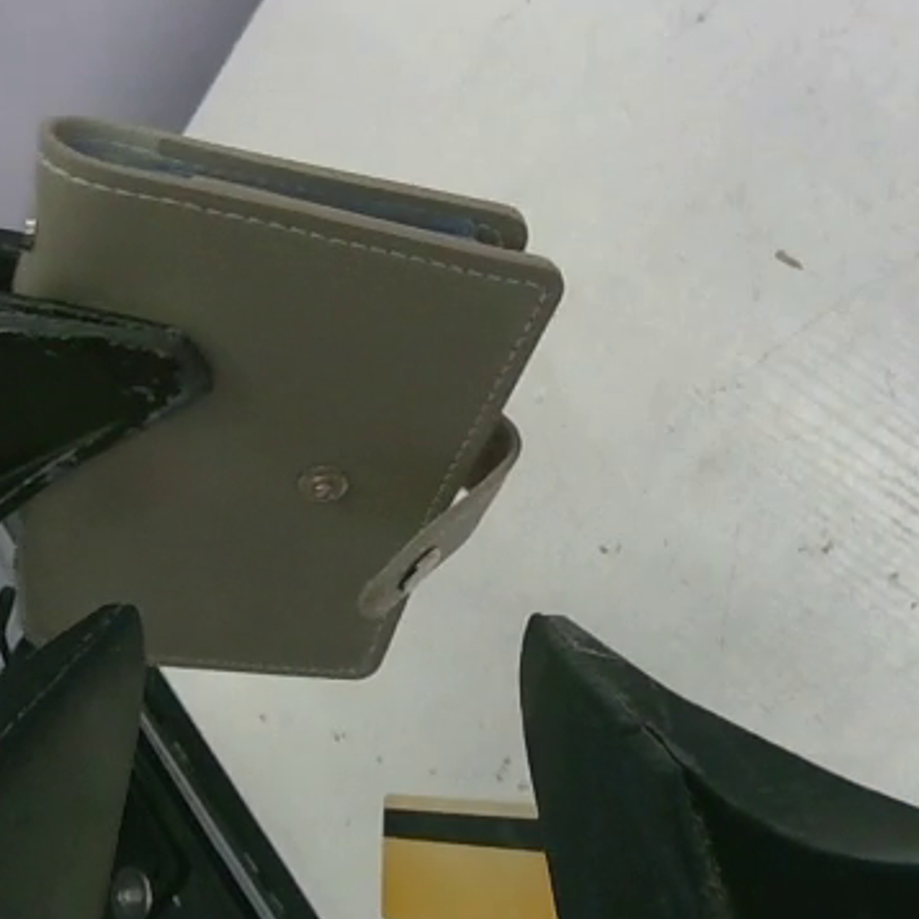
Measured from the camera, is the gold credit card at <467, 868> farther or closer than the card holder at <364, 315>?
[A] farther
[B] closer
[A] farther
is the gold credit card at <467, 868> left of the gripper?
[A] No
[B] Yes
[A] No
As seen in the frame, should the card holder at <364, 315> be carried up or down to reach the gold credit card at <467, 868>?
[A] down
[B] up
[A] down
